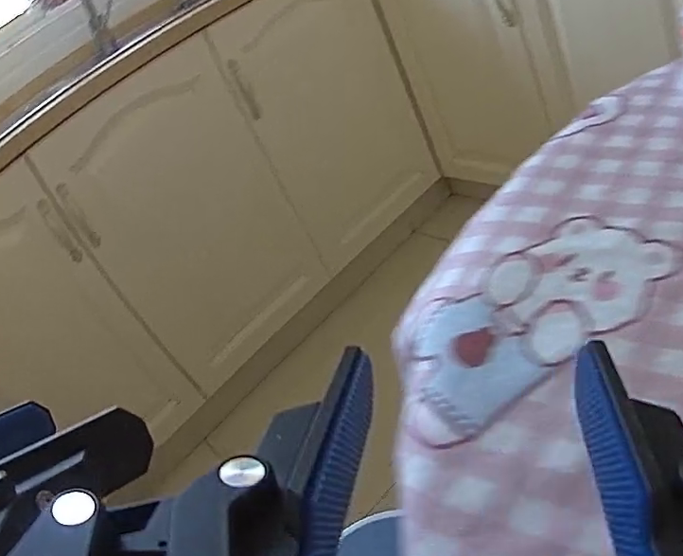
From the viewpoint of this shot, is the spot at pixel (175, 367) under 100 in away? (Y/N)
Y
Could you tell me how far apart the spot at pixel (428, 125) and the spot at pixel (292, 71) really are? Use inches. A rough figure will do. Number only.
17
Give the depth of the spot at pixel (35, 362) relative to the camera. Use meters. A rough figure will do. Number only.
1.05
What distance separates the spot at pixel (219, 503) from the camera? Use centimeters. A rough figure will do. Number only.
8
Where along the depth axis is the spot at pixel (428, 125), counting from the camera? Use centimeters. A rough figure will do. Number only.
150
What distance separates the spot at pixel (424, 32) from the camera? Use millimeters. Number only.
1262
